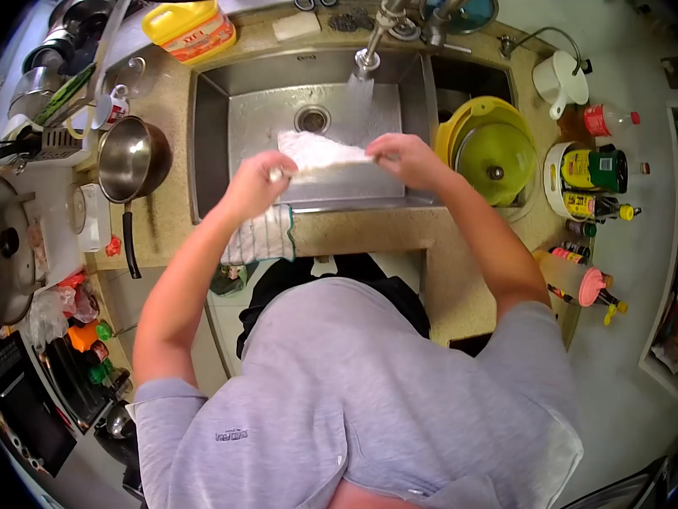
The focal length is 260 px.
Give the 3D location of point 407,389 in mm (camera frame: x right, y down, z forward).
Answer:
(63, 129, 219)

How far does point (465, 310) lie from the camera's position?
59.7cm

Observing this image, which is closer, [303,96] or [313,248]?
[313,248]

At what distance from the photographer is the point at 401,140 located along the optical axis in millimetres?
362

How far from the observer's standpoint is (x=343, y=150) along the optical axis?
44.2 centimetres

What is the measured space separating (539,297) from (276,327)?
37.8cm

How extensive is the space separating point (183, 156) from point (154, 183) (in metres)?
0.09

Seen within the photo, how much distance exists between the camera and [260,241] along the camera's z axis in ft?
1.76

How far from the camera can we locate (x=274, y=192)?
37.8 centimetres

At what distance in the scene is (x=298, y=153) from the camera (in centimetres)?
45.1

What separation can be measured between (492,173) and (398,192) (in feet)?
0.96

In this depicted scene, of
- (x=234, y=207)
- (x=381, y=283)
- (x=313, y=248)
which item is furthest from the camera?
(x=313, y=248)

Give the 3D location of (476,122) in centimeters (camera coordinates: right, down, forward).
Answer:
(28.5, -27.6, 43.9)

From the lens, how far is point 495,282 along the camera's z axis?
1.083 ft

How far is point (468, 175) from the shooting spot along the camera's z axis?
601 mm

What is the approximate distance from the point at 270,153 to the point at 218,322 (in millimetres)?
1280

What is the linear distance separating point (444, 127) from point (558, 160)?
336mm

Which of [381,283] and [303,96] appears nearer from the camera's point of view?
[381,283]

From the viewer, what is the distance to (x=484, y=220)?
0.33 metres

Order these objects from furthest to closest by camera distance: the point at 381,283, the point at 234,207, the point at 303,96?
1. the point at 303,96
2. the point at 381,283
3. the point at 234,207

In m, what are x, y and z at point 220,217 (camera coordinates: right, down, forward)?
(-0.165, -0.050, 0.331)

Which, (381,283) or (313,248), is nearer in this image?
(381,283)

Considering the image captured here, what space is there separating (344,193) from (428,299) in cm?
38.2
